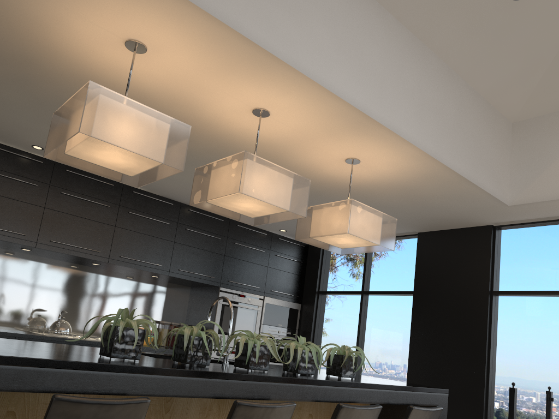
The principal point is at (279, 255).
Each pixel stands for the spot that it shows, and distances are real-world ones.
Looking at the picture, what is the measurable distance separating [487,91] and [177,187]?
3.12 m

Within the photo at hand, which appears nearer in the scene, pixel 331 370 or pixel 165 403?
pixel 165 403

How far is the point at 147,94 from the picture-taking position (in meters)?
3.19

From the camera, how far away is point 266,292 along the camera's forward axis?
6.45 m

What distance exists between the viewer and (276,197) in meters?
2.91

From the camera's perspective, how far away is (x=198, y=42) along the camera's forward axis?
101 inches

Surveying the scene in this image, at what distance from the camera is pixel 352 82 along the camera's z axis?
301 centimetres

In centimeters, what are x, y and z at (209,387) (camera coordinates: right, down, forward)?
(-32, 60, 218)

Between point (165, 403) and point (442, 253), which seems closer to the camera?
point (165, 403)

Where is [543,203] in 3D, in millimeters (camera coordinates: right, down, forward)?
(2314, -460, 4226)

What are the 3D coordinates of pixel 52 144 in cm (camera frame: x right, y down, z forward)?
(-117, -57, 247)

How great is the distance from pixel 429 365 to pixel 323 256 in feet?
7.36

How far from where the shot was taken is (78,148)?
2.45 m

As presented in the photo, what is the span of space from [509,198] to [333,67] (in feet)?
7.93

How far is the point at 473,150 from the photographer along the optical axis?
158 inches

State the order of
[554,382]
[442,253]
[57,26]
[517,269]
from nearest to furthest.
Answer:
1. [57,26]
2. [554,382]
3. [517,269]
4. [442,253]

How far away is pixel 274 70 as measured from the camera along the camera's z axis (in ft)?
8.94

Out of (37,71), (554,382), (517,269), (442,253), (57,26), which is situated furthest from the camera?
(442,253)

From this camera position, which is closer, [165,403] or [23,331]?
[165,403]

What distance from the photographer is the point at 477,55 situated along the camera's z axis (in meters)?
3.74

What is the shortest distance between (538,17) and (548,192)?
145cm

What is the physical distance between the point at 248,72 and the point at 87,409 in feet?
6.53

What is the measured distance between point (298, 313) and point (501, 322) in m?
2.79
